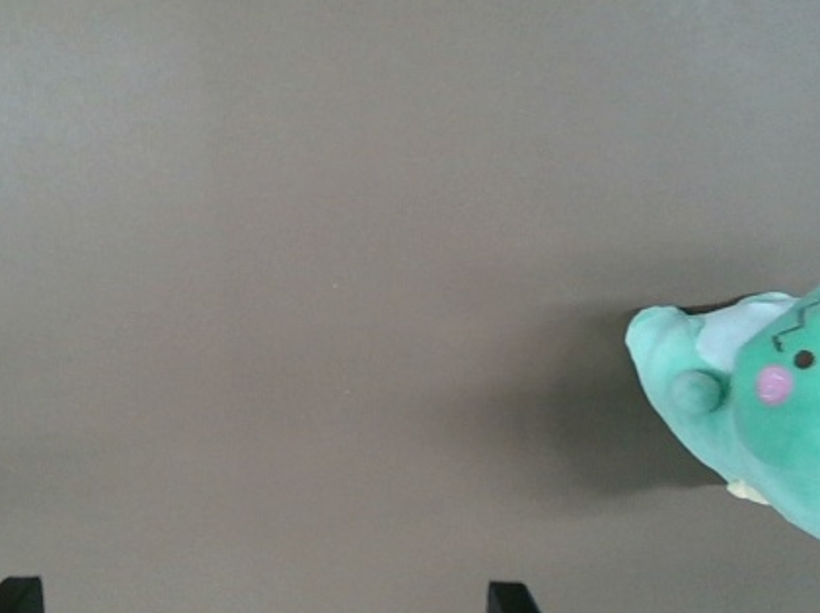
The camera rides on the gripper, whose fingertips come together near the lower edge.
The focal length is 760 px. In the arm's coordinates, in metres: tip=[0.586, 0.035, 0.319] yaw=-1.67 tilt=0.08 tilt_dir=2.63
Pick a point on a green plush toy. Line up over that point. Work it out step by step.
Green plush toy: pixel (805, 399)
Going straight down, the gripper lands at: (316, 325)
Error right in the picture ~ 0.214 m
Error up in the picture ~ -0.005 m
Picture right, in the arm's axes = (cos(yaw), sin(yaw)) = (cos(-1.67), sin(-1.67)) = (-0.099, -0.995)
Picture up, in the arm's axes = (-sin(yaw), cos(yaw)) = (0.995, -0.099)
Move = error right * picture right + error up * picture up = 0.214 * (-0.099, -0.995) + (-0.005) * (0.995, -0.099) = (-0.026, -0.212) m
Target = tip + move = (0.586, 0.035) + (-0.026, -0.212) = (0.560, -0.177) m
Length of the move = sqrt((-0.026)**2 + (-0.212)**2) = 0.214 m
Lined up to begin with (within 0.02 m)? 0.214 >= 0.02, so no
